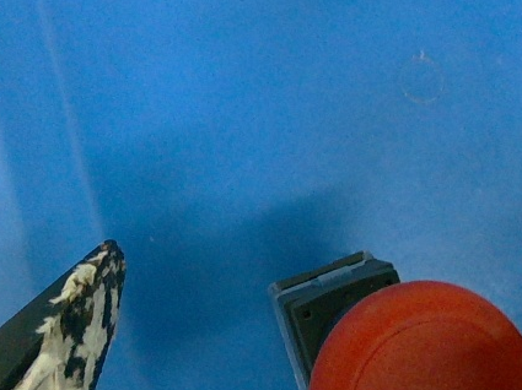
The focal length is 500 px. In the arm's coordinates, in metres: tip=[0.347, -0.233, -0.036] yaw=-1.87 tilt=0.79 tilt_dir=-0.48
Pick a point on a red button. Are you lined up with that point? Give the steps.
Red button: at (426, 355)
Where the gripper would land if lowered straight down: (295, 261)
Gap right in the image ~ 0.007 m
Gap up in the image ~ -0.015 m
Image right, in the arm's axes = (cos(yaw), sin(yaw)) = (cos(-1.87), sin(-1.87)) = (-0.295, -0.956)
Image up, in the arm's axes = (-sin(yaw), cos(yaw)) = (0.956, -0.295)
Move = gap right * image right + gap up * image up = 0.007 * (-0.295, -0.956) + (-0.015) * (0.956, -0.295) = (-0.016, -0.002) m
New position = tip + move = (0.347, -0.233) + (-0.016, -0.002) = (0.331, -0.235) m
Length of the move = sqrt((-0.016)**2 + (-0.002)**2) = 0.016 m
Lined up (within 0.02 m)? 0.016 < 0.02, so yes
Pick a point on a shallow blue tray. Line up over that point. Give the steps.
Shallow blue tray: at (194, 84)
Where the gripper would land if lowered straight down: (295, 261)
Gap right in the image ~ -0.030 m
Gap up in the image ~ 0.054 m
Image right, in the arm's axes = (cos(yaw), sin(yaw)) = (cos(-1.87), sin(-1.87)) = (-0.295, -0.956)
Image up, in the arm's axes = (-sin(yaw), cos(yaw)) = (0.956, -0.295)
Move = gap right * image right + gap up * image up = -0.030 * (-0.295, -0.956) + 0.054 * (0.956, -0.295) = (0.060, 0.013) m
New position = tip + move = (0.347, -0.233) + (0.060, 0.013) = (0.407, -0.220) m
Length of the move = sqrt(0.060**2 + 0.013**2) = 0.061 m
Lined up before moving (within 0.02 m)? 0.061 >= 0.02, so no
